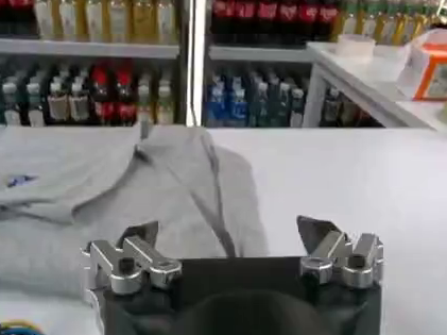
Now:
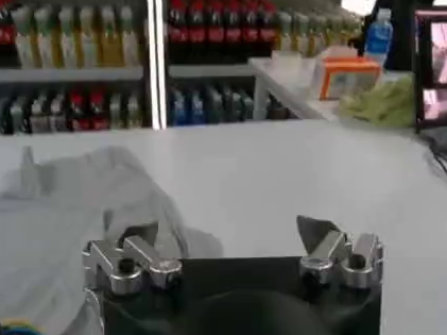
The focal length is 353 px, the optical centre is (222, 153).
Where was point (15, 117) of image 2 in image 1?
[32, 94]
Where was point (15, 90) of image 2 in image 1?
[34, 64]
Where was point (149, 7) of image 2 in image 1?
out of view
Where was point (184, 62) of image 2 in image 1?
[227, 41]
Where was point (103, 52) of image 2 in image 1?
[134, 24]
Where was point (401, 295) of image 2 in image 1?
out of view
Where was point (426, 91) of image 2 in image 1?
out of view
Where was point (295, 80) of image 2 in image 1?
[372, 71]
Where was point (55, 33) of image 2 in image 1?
out of view
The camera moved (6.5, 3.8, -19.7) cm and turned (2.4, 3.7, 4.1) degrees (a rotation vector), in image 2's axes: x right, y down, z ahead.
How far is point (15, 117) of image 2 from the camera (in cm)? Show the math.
In image 1: (32, 94)
Lens distortion: small
Without the rotation = (32, 94) rotated by (-2.4, -3.7, -4.1) degrees = (-1, 122)
Shift in x = -1 − 15 = -16 px
Pixels from centre = -1 − 222 = -223 px
Depth = (focal length × move right − pixels from centre × move ahead) ÷ shift = (353 × 6.5 − (-223) × (-19.7)) ÷ (-16) = (2294.5 − 4393.1) ÷ (-16) = -2098.6 ÷ (-16) = 131.2 cm
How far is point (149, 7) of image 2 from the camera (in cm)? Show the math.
In image 1: out of view, so can't triangulate
Depth ≈ 113.1 cm
